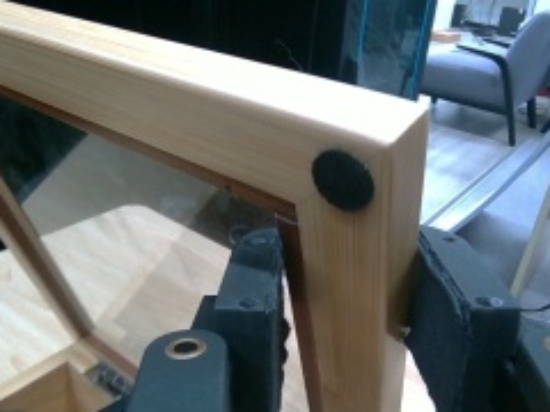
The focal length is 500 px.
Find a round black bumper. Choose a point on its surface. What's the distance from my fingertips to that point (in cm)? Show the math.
Where the fingertips would meet: pixel (345, 266), depth ≈ 11.2 cm
Round black bumper: pixel (342, 179), depth ≈ 7.5 cm
Ahead = object depth - fingertip depth = 7.5 - 11.2 = -3.7 cm
Right of the fingertips ≈ -0.3 cm
Down from the fingertips ≈ -1.5 cm
Straight-line distance = √(ahead² + right² + down²) = √((-3.7)² + (-0.3)² + (-1.5)²) = 4.0 cm
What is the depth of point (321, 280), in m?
0.09
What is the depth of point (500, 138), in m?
3.13
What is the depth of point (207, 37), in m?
1.37
